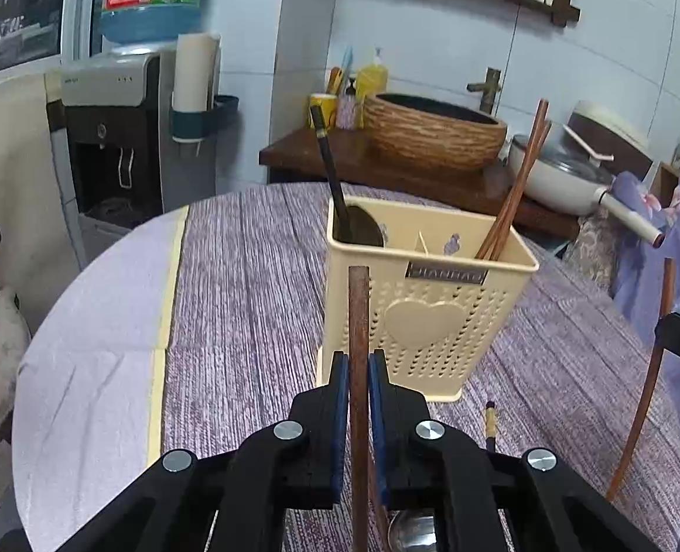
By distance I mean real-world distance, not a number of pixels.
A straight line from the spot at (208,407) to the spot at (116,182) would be seventy-one centimetres long.
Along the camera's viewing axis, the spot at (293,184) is sixty-four centimetres out.
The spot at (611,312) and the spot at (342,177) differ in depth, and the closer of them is the spot at (611,312).
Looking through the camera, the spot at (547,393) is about thirty-one centimetres away.
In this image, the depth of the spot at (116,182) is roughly seventy-three centimetres.
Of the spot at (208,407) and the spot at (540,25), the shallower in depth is the spot at (208,407).
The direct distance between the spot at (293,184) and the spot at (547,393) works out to fifty-three centimetres.
